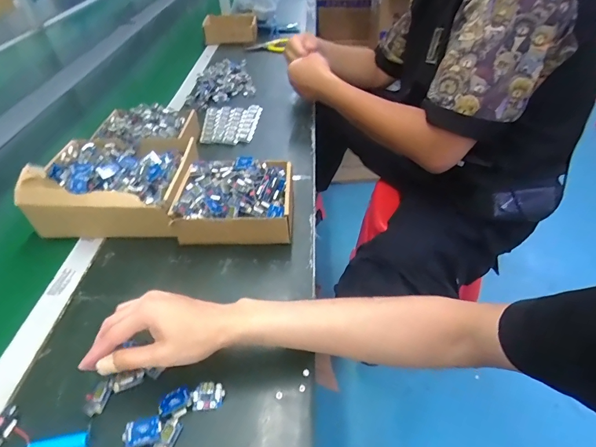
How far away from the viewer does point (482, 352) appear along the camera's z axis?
0.350 meters

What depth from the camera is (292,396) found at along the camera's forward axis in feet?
1.263

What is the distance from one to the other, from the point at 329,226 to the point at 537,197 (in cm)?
94.5

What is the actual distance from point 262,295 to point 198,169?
22.7cm

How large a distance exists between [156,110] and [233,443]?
1.960ft

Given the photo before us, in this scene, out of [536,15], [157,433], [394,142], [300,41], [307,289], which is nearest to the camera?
[157,433]

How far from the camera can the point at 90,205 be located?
1.674ft

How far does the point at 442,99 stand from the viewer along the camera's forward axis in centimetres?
63.9

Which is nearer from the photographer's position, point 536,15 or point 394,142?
point 536,15

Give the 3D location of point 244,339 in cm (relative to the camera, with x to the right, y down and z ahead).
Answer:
(-5.2, 11.2, 37.1)

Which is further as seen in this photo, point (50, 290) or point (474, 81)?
point (474, 81)

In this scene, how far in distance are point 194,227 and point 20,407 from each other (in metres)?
0.259

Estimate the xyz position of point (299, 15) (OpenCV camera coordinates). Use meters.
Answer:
(0.007, -0.809, 1.491)

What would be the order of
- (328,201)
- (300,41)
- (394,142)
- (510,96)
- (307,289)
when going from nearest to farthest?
(307,289) → (510,96) → (394,142) → (300,41) → (328,201)

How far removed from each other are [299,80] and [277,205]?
369 millimetres

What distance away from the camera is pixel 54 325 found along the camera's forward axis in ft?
1.486

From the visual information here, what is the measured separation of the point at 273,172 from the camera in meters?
0.578

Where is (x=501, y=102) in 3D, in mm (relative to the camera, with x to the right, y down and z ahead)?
(328, -195, 620)

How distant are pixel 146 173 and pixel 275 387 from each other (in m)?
0.359

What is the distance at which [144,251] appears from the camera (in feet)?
1.781

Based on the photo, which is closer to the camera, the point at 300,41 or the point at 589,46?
the point at 589,46

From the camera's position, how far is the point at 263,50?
1.181 metres

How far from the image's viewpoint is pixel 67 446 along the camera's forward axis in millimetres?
345
